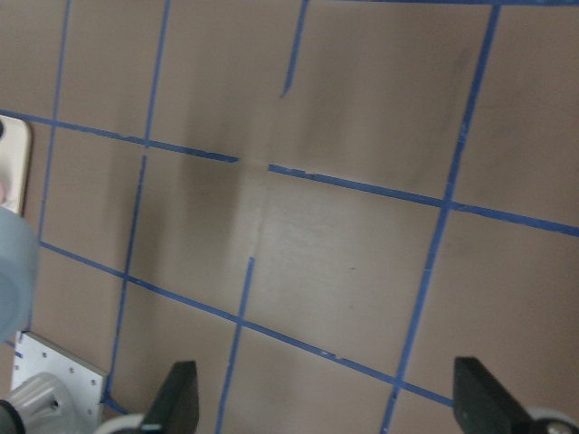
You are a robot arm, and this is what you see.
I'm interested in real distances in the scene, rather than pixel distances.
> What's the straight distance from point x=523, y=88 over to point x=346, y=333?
0.371 meters.
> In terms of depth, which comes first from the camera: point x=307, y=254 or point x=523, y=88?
Point x=523, y=88.
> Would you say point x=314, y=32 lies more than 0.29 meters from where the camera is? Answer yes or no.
Yes.
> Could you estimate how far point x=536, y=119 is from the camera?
0.466 meters.
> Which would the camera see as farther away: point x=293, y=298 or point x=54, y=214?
Point x=54, y=214.
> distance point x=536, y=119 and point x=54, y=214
0.818 meters.
